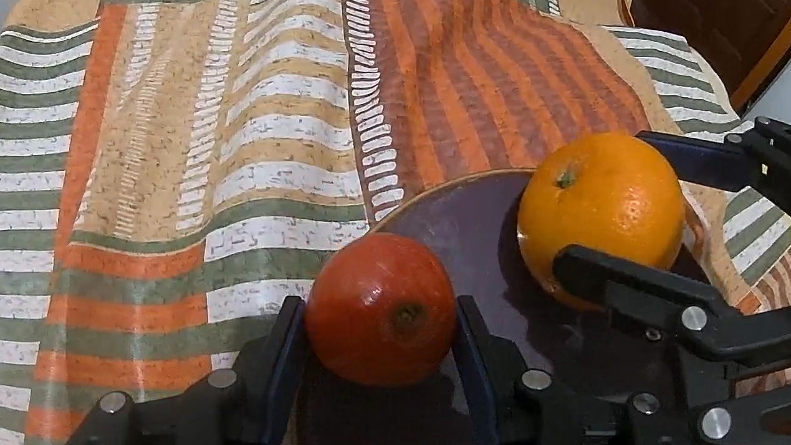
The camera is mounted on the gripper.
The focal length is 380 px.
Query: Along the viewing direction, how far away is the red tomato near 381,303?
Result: about 3.7 in
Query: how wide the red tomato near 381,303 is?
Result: about 1.6 in
